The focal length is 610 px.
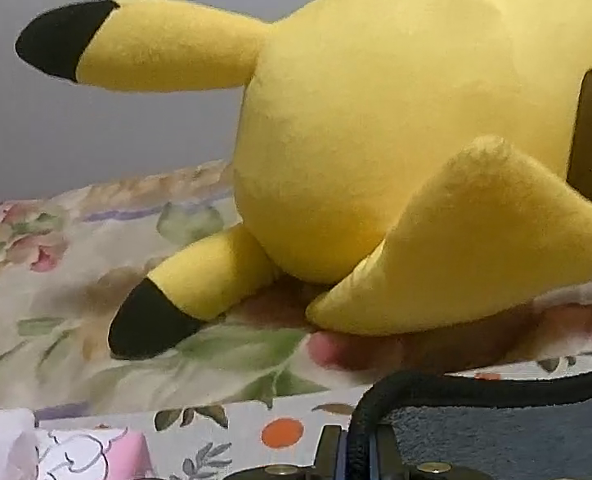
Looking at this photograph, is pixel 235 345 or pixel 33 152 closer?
pixel 235 345

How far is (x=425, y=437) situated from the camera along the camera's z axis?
163mm

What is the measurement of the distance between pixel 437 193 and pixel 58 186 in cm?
144.5

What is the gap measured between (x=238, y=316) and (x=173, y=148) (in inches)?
44.75

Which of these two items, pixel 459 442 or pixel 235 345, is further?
pixel 235 345

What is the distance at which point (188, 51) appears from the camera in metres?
0.364

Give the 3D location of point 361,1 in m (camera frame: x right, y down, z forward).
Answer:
(0.039, -0.155, 0.371)

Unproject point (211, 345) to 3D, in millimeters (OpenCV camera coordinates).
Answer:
(-58, 70, 404)

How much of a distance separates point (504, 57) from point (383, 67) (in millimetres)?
82

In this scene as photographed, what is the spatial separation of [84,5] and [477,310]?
1.026 ft

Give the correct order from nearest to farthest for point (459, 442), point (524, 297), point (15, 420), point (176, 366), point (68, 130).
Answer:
point (459, 442)
point (15, 420)
point (524, 297)
point (176, 366)
point (68, 130)

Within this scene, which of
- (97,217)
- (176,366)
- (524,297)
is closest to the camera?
(524,297)

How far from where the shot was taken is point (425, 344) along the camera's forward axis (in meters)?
0.357

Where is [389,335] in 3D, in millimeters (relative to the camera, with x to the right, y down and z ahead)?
(58, 59, 371)

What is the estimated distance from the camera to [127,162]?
151.4cm

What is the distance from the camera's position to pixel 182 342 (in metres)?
0.418

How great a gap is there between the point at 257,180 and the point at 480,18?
17.9 centimetres

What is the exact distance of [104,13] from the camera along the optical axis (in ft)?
1.173

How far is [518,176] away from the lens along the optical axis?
0.875 feet

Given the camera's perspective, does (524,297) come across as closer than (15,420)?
No

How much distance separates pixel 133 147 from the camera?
1.498m

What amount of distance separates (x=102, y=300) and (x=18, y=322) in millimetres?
78

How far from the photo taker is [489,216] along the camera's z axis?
0.905ft
